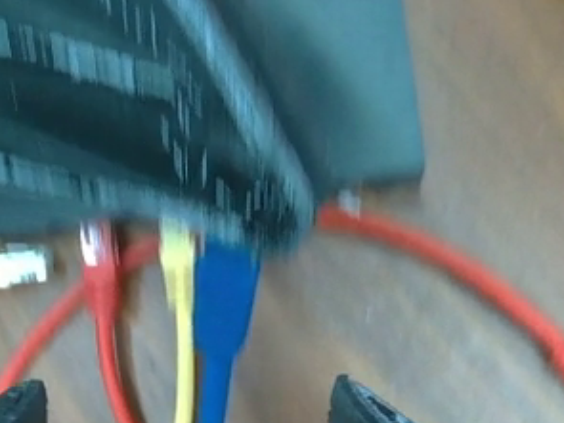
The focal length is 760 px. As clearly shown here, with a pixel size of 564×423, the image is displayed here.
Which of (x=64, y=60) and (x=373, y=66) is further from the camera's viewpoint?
(x=373, y=66)

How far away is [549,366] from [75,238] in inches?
6.92

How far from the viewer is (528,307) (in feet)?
0.84

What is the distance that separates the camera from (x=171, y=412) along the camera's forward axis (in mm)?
266

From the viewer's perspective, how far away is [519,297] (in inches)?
10.46

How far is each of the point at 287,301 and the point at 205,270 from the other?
12.3 cm

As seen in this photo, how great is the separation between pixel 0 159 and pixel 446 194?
18.2cm

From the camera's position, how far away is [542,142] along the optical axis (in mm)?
277

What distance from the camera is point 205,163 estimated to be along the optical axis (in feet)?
0.44

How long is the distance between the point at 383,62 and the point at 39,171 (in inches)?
6.18

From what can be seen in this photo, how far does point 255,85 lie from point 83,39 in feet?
0.10

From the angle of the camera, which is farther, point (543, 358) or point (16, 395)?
point (543, 358)

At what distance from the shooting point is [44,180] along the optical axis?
0.13 m

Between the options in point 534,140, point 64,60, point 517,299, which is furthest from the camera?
point 534,140

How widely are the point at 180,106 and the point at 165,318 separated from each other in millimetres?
157

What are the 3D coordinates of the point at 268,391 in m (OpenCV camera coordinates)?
(-0.005, 0.064, 0.265)

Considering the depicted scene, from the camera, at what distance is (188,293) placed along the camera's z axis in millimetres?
265

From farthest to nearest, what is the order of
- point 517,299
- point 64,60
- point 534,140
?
point 534,140
point 517,299
point 64,60

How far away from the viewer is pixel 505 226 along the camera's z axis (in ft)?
0.89

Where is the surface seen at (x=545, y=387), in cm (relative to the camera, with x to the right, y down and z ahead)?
(8.8, 6.0, 25.9)

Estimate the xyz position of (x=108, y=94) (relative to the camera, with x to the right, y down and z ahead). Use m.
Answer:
(-0.030, -0.020, 0.130)

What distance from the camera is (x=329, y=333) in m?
0.27
